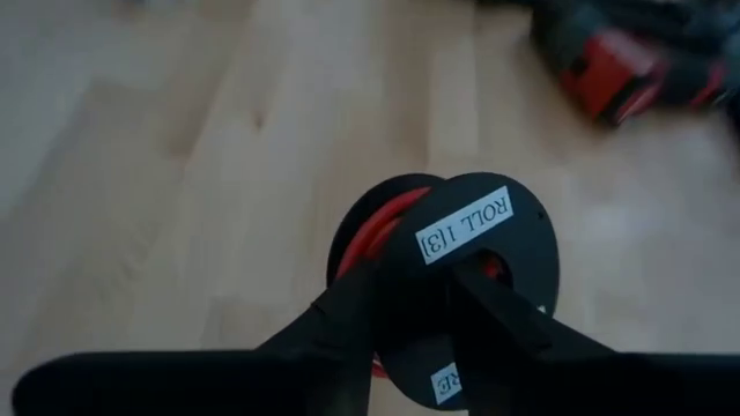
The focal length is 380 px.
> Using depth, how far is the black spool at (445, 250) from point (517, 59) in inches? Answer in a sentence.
Between the black spool at (445, 250) and point (517, 59), the distance is 14.0 inches.
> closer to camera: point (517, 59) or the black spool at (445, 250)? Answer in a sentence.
Of point (517, 59) and the black spool at (445, 250), the shallower in depth is the black spool at (445, 250).
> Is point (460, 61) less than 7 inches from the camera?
Nope.
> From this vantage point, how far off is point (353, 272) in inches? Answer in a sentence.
Point (353, 272) is at a depth of 3.6 inches.
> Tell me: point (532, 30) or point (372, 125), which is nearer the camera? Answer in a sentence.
The nearer to the camera, of point (532, 30) and point (372, 125), is point (372, 125).
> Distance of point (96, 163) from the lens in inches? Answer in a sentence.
From the viewpoint of this photo, point (96, 163) is 9.7 inches away.
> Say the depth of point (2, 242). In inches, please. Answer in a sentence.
Point (2, 242) is at a depth of 8.4 inches.
